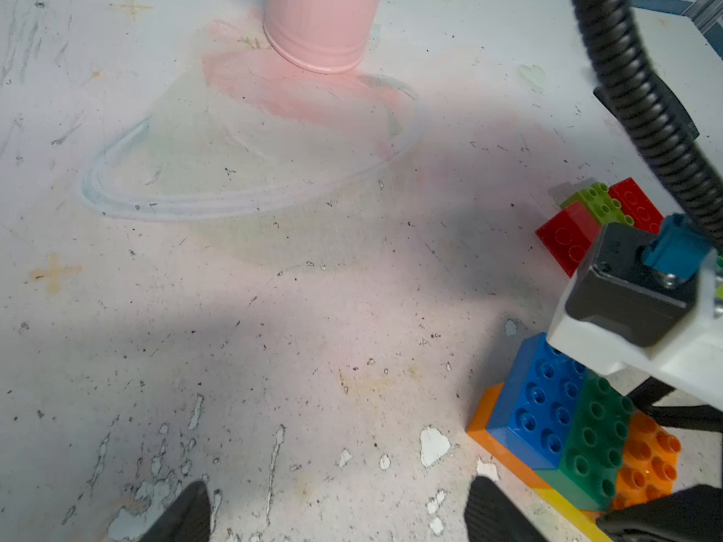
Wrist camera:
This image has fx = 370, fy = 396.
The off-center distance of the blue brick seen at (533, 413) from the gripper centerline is 10 cm to the right.
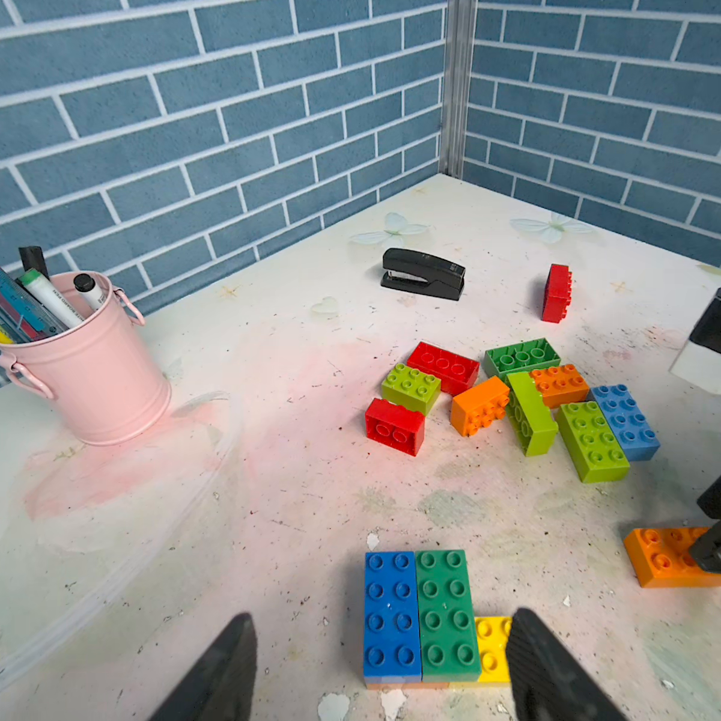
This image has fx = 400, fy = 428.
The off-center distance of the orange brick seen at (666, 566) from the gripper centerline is 18 cm to the right.
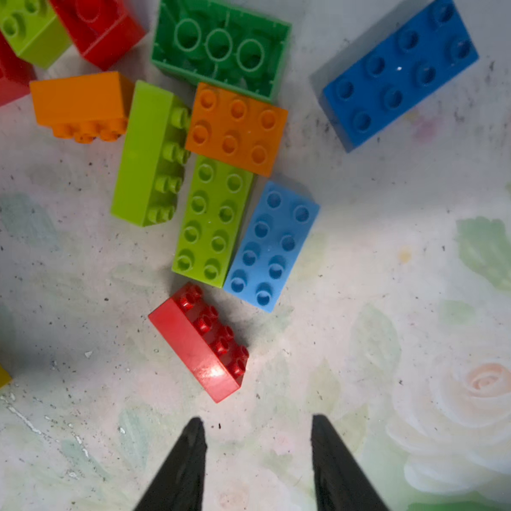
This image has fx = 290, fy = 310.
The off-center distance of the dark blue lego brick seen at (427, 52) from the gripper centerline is 8 cm to the right.
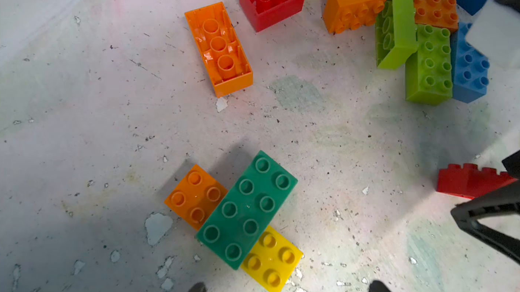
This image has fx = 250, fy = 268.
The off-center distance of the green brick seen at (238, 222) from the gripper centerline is 3 cm to the left.
